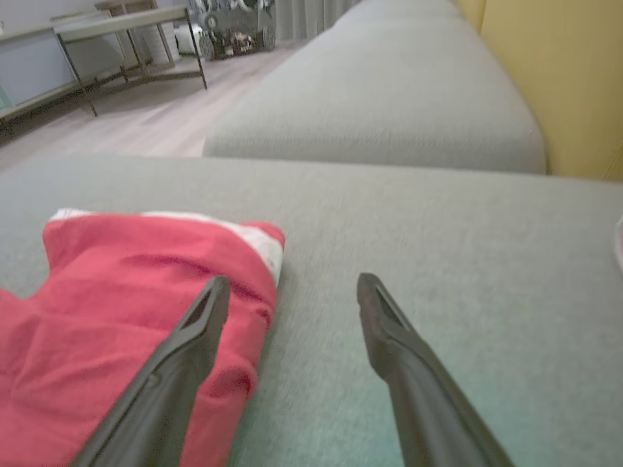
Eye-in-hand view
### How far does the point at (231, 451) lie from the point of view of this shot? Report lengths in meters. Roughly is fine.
0.13 meters.

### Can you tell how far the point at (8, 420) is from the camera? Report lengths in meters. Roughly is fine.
0.10 meters.

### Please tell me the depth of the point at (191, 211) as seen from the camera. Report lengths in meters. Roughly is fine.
0.28 meters.

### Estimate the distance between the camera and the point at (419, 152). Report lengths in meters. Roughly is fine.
0.48 meters.

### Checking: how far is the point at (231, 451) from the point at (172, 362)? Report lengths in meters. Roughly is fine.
0.08 meters.

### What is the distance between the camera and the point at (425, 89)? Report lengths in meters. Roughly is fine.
0.56 meters.

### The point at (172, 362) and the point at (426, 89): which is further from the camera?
The point at (426, 89).

